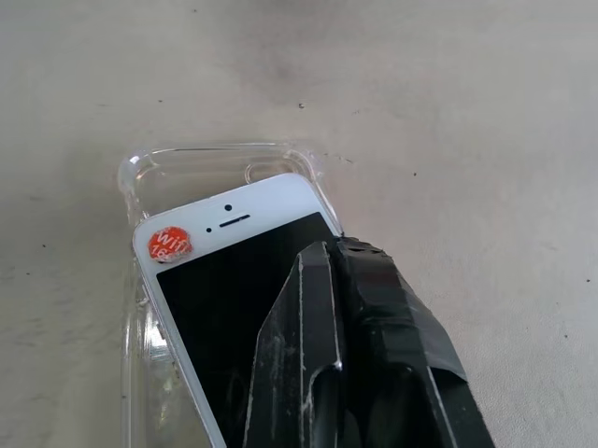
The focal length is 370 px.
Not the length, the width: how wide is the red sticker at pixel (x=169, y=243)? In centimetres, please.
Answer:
About 1 cm.
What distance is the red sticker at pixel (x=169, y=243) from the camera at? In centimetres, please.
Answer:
The camera is 10 cm from the red sticker at pixel (x=169, y=243).
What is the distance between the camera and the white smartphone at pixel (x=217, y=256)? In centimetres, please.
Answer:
It's roughly 10 cm from the lens.
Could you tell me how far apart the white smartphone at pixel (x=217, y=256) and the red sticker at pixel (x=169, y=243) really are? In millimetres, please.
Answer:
It's about 13 mm.
